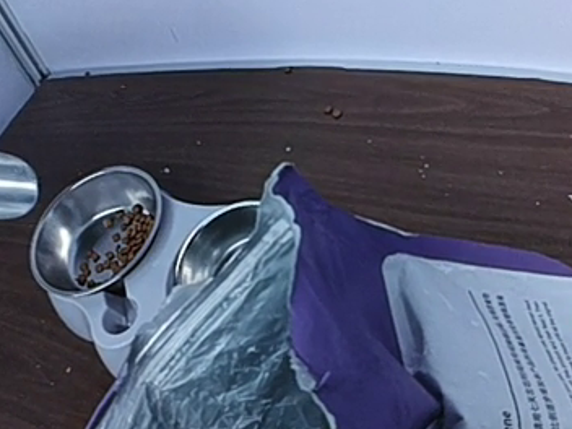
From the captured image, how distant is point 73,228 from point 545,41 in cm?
52.4

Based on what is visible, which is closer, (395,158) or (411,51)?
(395,158)

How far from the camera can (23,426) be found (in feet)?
1.45

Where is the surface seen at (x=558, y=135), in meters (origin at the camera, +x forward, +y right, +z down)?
(0.479, 0.258, -0.078)

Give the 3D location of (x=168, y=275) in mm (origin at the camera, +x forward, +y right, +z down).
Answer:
(437, -95, 48)

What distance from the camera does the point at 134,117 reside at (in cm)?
68.3

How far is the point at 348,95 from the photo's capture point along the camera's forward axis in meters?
0.59

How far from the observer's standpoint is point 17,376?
48.1 cm

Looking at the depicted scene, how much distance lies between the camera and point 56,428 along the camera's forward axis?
434 millimetres

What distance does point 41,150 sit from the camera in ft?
2.33

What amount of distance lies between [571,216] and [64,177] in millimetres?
564

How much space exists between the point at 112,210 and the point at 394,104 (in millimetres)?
307

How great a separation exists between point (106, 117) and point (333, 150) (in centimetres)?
33.5

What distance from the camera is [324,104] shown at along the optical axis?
594 mm

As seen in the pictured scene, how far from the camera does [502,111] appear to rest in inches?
20.39

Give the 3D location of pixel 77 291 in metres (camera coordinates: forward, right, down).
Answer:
(0.479, -0.192, 0.068)

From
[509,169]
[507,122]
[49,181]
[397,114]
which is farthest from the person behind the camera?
[49,181]

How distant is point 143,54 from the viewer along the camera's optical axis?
76.5 centimetres

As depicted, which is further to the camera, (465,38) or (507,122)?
(465,38)

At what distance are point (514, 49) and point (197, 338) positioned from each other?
0.53 m

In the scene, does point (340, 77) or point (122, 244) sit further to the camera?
point (340, 77)

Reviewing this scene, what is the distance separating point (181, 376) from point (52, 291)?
0.34m

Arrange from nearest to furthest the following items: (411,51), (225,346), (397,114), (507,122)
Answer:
(225,346), (507,122), (397,114), (411,51)
